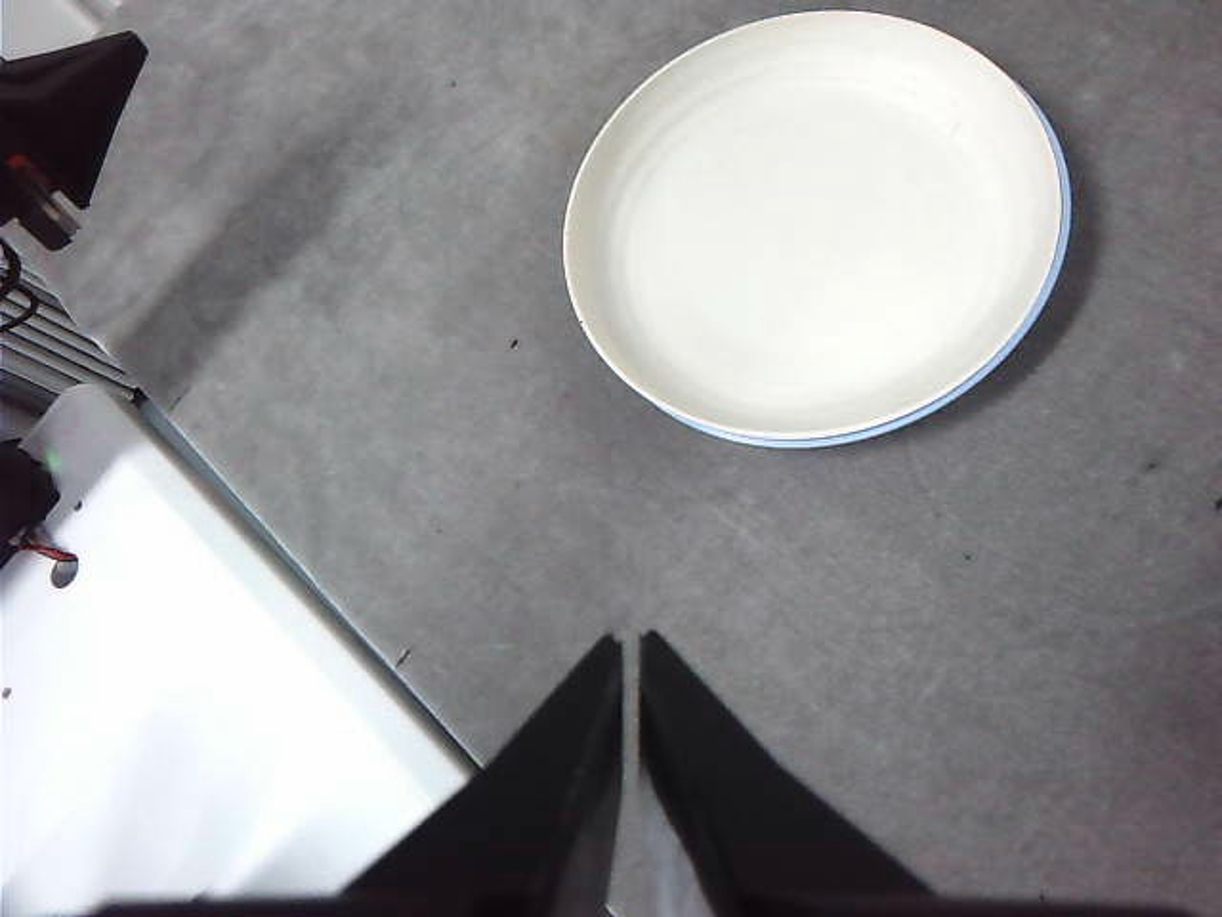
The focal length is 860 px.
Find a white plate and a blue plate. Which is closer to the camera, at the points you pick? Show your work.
White plate: pixel (814, 218), depth ≈ 38.6 cm
Blue plate: pixel (1054, 232), depth ≈ 32.6 cm
Comparison: 32.6 < 38.6
Answer: blue plate
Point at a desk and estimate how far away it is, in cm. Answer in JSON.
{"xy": [955, 629], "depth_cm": 31.6}
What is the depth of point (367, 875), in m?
0.070
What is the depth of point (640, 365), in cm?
37.6
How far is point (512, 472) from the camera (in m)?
0.403
